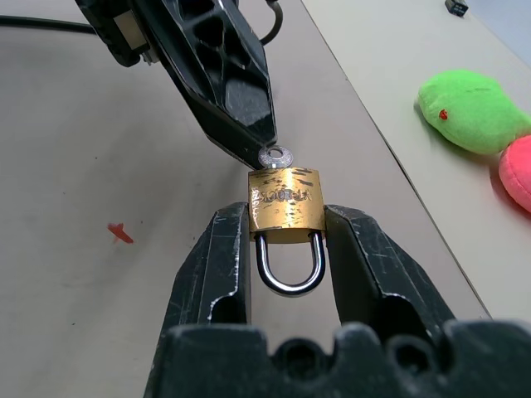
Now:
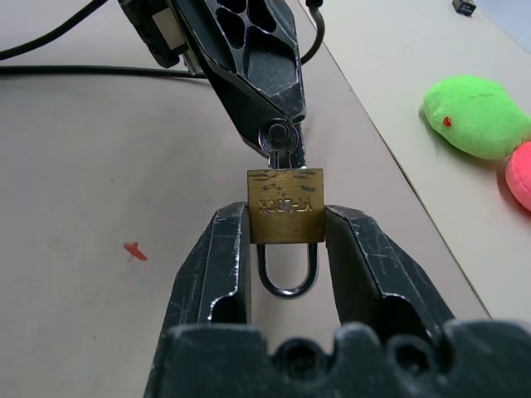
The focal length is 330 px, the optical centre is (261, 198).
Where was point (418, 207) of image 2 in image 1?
[413, 199]
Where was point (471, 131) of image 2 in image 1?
[467, 124]
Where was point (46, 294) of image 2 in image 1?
[19, 276]
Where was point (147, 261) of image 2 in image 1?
[132, 243]
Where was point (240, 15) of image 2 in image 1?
moved
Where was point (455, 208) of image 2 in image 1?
[449, 201]
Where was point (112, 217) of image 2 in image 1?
[95, 197]
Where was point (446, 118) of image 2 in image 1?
[443, 112]
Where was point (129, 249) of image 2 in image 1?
[114, 230]
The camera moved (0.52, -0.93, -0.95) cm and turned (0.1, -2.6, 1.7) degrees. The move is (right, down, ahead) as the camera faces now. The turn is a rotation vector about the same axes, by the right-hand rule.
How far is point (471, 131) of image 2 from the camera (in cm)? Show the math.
Same point in image 1: (467, 124)
Lens distortion: small
Without the rotation = (467, 124) rotated by (-0.1, 2.6, -1.7) degrees = (486, 116)
Shift in x = 486 − 471 = 15 px
Pixels from centre = 486 − 261 = 225 px
Depth = (focal length × move right − pixels from centre × move ahead) / shift = (330 × 0.52 − 225 × (-0.95)) / 15 = (171.6 − (-213.75)) / 15 = 385.35 / 15 = 25.7 cm
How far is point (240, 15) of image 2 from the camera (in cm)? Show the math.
Same point in image 1: it moved, so can't triangulate
Depth by eye ≈ 10.0 cm
